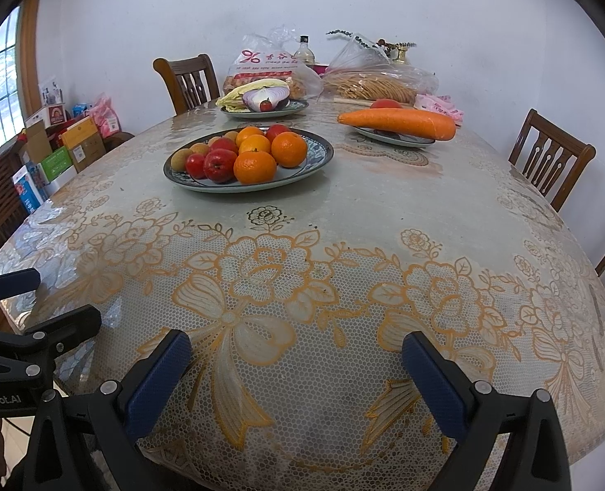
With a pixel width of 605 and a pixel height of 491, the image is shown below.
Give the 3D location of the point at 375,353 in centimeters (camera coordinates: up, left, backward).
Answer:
(-5.1, -3.5, -10.9)

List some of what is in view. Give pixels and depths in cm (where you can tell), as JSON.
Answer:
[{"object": "big carrot", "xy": [396, 123], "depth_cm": 31.7}, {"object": "oval blue-patterned plate", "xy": [318, 158]}]

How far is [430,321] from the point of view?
0.12 m

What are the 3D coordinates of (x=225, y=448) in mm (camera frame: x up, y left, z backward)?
(-81, 31, -74)

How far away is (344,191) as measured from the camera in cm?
22.1

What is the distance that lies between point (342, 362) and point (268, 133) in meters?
0.24

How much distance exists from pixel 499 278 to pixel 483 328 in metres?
0.06

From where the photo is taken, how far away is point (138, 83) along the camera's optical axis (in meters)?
1.10

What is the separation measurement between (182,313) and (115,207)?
0.554ft

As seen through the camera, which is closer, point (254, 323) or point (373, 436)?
point (373, 436)

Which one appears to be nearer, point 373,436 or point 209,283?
point 373,436

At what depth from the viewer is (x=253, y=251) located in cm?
16.0

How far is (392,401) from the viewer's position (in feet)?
0.30

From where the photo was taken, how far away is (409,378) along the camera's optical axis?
0.10 m

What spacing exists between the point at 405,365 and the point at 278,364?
2.28 inches

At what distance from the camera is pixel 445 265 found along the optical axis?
155mm

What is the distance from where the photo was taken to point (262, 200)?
0.20 meters

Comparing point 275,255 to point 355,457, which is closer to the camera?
point 355,457
